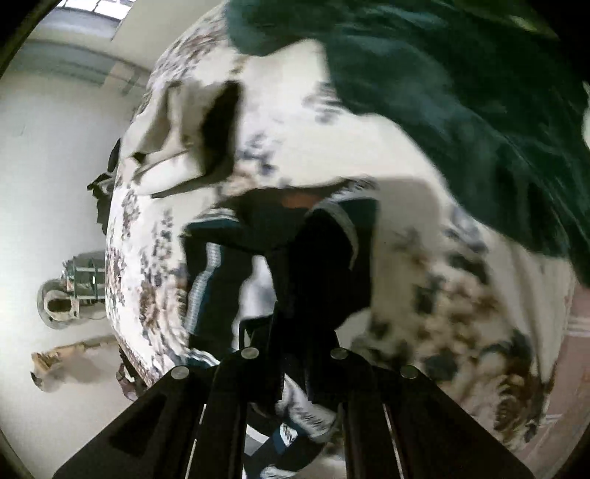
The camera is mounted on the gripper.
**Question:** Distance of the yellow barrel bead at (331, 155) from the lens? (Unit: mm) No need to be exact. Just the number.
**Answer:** not found

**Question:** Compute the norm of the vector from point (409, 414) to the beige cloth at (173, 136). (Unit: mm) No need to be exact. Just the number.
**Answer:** 372

